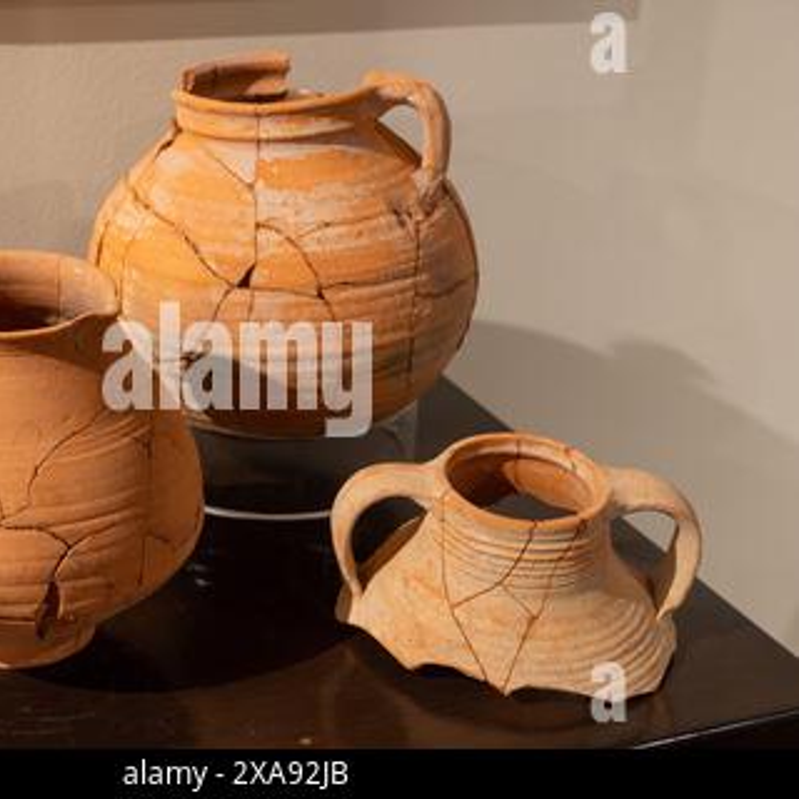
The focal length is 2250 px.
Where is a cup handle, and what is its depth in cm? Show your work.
Location: (682, 540)
Edges: (637, 470), (685, 598)
Size in pixels = √((685 - 637)² + (598 - 470)²) = 137 px
Actual size ≈ 6.2 cm
Depth = focal length · actual size / size in pixels = 2250 · 6.2 / 137 = 101.8 cm
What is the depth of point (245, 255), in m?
1.083
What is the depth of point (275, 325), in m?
1.083
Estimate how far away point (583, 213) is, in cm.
146.5
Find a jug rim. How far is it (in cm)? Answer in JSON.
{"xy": [6, 268], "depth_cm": 103.2}
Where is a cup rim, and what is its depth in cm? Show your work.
Location: (525, 453)
Edges: (438, 463), (610, 490)
Size in pixels = √((610 - 438)² + (490 - 463)²) = 174 px
Actual size ≈ 8.1 cm
Depth = focal length · actual size / size in pixels = 2250 · 8.1 / 174 = 104.7 cm
